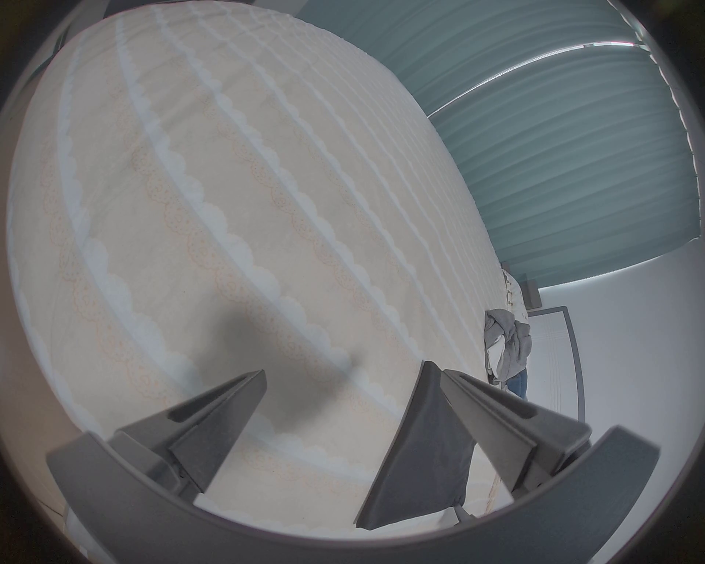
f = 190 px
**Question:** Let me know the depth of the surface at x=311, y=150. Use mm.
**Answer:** 180

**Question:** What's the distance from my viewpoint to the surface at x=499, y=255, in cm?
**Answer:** 140.8

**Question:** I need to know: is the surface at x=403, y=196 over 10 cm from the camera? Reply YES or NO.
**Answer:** YES

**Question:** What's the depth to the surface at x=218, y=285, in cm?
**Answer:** 10.4

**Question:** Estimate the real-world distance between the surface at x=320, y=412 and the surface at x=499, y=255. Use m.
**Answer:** 1.873

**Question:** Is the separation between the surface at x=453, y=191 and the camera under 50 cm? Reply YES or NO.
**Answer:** NO

